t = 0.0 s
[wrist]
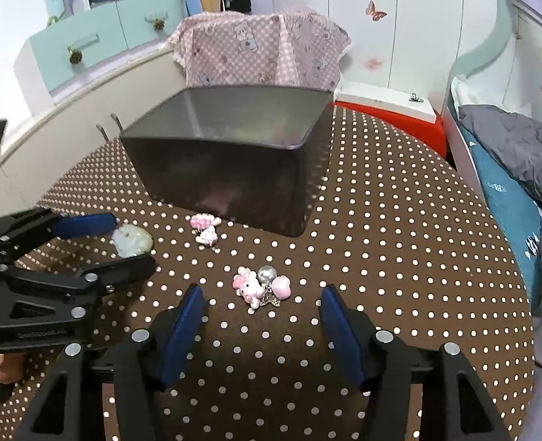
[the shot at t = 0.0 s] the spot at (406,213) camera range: 0.17 metres
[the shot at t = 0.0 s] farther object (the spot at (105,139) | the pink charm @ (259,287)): the spot at (105,139)
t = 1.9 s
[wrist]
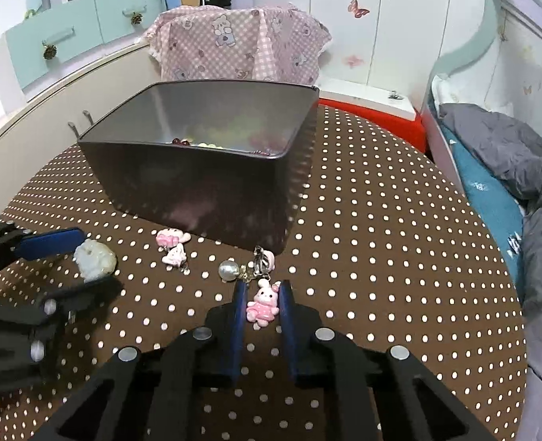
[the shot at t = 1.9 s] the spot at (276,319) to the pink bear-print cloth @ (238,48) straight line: 0.89 metres
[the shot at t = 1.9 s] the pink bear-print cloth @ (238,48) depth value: 0.71 metres
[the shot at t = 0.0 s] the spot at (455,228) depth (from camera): 0.16 metres
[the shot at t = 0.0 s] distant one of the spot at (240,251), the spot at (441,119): the spot at (441,119)
